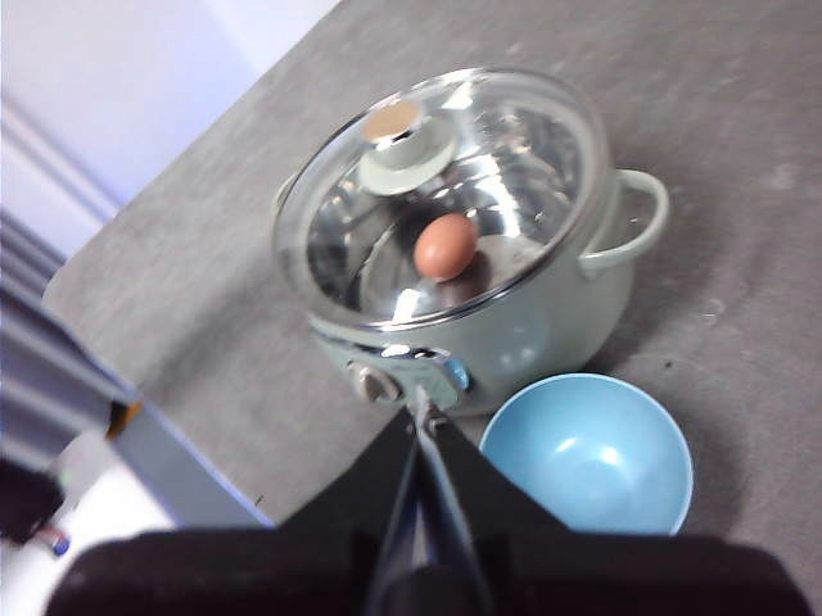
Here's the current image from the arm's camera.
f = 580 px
Judging by the image, which way, down or up, should the egg go to reach the lid?
Answer:
Up.
As pictured, is the lid to the right or the left of the gripper fingers?
Answer:
Right.
In image coordinates, is the end effector's position left of the egg? Return a boolean.
Answer:
True
